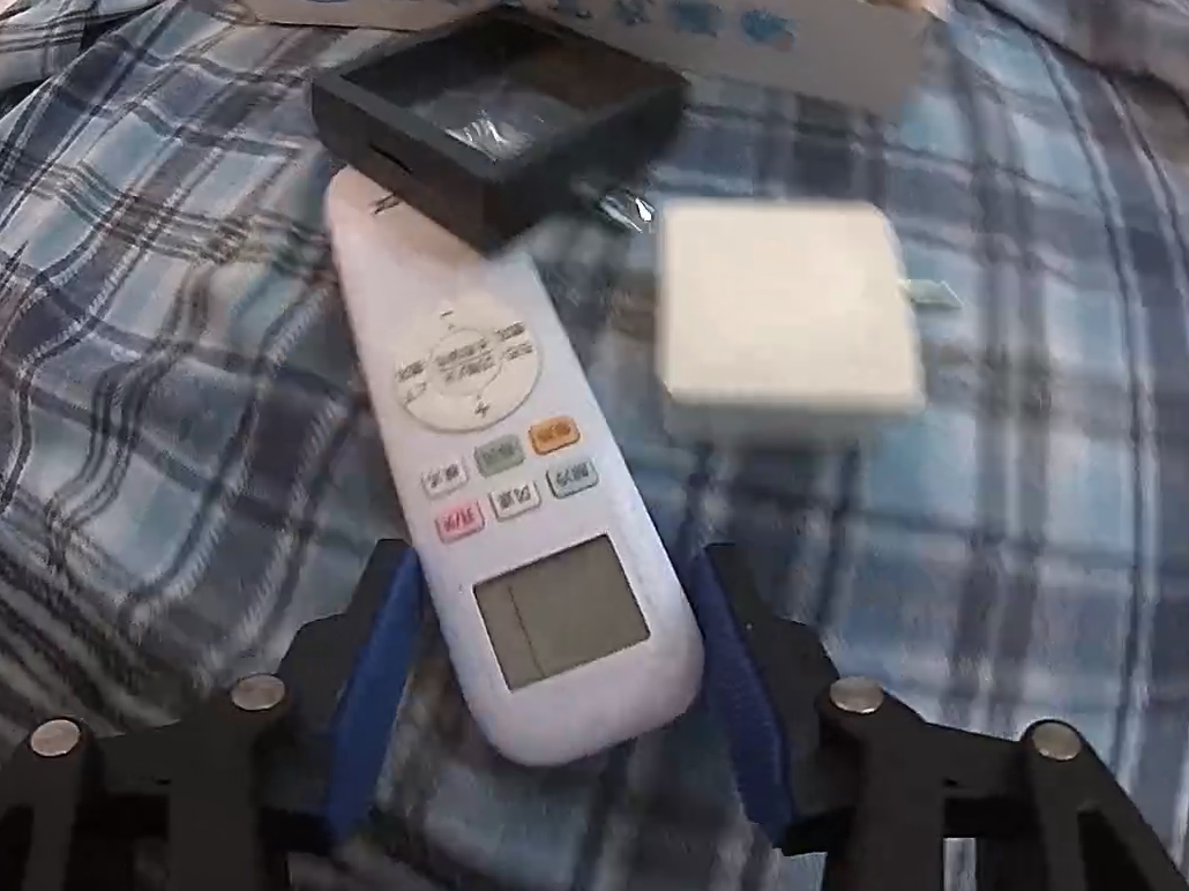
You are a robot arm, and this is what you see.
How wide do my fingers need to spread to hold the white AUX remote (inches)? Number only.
1.5
